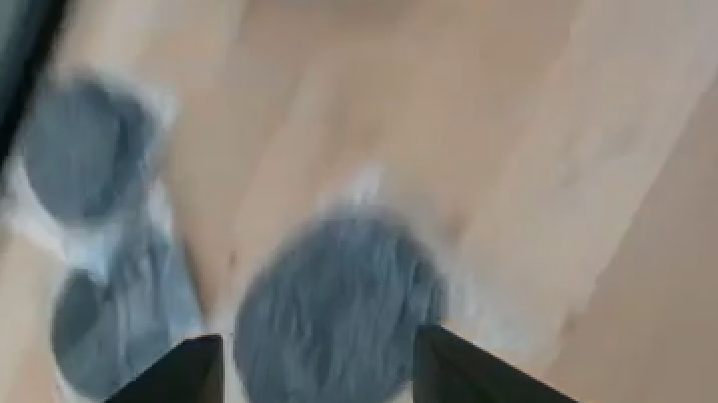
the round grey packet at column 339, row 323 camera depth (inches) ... 10.1
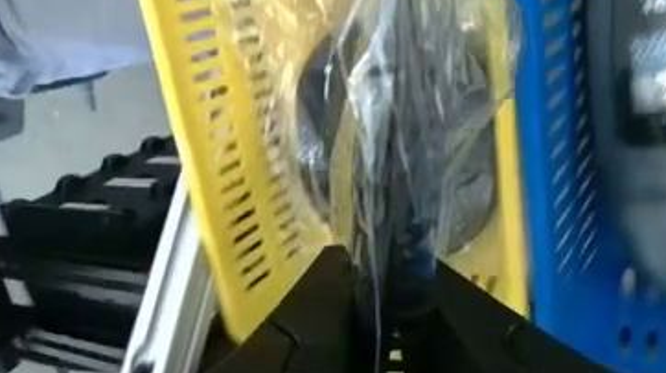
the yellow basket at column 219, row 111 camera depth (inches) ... 8.4
